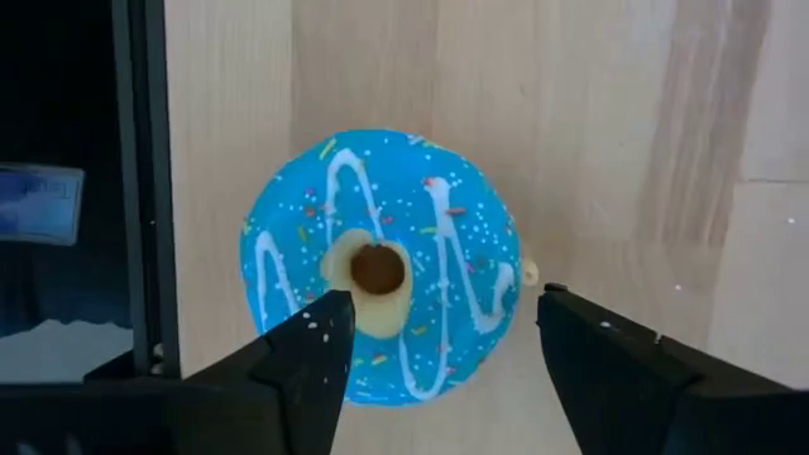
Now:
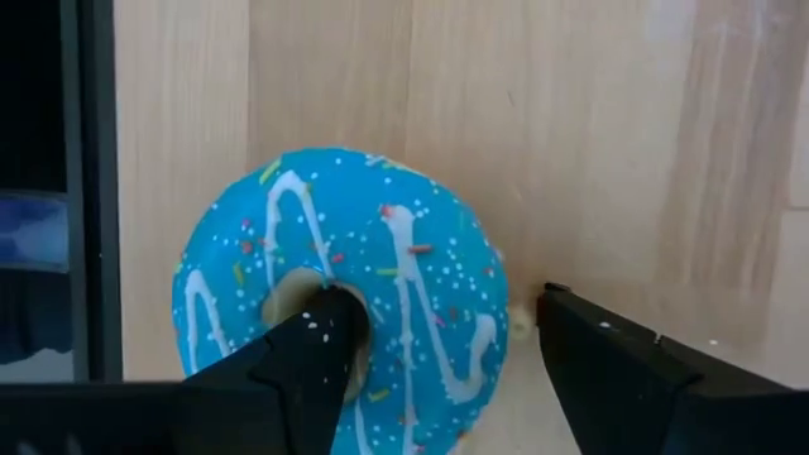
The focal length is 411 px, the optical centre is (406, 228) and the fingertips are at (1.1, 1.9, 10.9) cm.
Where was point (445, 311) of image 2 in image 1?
[475, 260]
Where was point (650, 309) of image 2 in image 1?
[630, 261]
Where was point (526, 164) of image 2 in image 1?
[534, 145]
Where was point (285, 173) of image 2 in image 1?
[341, 150]
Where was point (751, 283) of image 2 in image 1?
[708, 241]
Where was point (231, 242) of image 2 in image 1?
[296, 207]
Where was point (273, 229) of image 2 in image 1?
[333, 197]
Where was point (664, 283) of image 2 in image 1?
[641, 241]
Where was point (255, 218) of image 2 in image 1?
[317, 187]
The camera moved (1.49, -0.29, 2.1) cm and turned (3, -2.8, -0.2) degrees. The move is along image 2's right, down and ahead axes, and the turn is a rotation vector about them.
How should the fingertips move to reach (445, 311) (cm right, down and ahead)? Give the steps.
Same point in image 1: (475, 260)
Lens distortion: small
With the camera's turn undone = (475, 260) rotated by (-3, 2.8, 0.2) degrees = (496, 282)
Shift in x = 496 - 445 = 51 px
Pixels from centre = 496 - 406 = 90 px
Depth = (focal length * move right - pixels from centre * move ahead) / shift = (411 * 1.49 - 90 * 2.1) / 51 = (612.39 - 189) / 51 = 423.39 / 51 = 8.3 cm
Right of the camera = (x - centre x) * depth / focal length = (445 - 406) * 8.3 / 411 = 0.8 cm
Down from the camera = (y - centre y) * depth / focal length = (311 - 228) * 8.3 / 411 = 1.7 cm
From the fingertips = (right, down, depth) - fingertips = (0.8, 1.7, 8.3) - (1.1, 1.9, 10.9) = (-0.3, -0.2, -2.6) cm
Between the fingers? maybe
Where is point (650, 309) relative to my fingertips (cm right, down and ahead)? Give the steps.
Same point in image 1: (630, 261)
Lens distortion: small
With the camera's turn undone = (630, 261) rotated by (-3, 2.8, 0.2) degrees = (658, 285)
Shift in y = 285 - 309 = -24 px
Pixels from centre = 285 - 228 = 57 px
Depth = (focal length * move down - pixels from centre * move ahead) / shift = (411 * (-0.29) - 57 * 2.1) / (-24) = (-119.19 - 119.7) / (-24) = -238.89 / (-24) = 10.0 cm
Right of the camera = (x - centre x) * depth / focal length = (650 - 406) * 10.0 / 411 = 5.9 cm
Down from the camera = (y - centre y) * depth / focal length = (309 - 228) * 10.0 / 411 = 2.0 cm
From the fingertips = (right, down, depth) - fingertips = (5.9, 2.0, 10.0) - (1.1, 1.9, 10.9) = (4.8, 0.1, -0.9) cm
Between the fingers? maybe
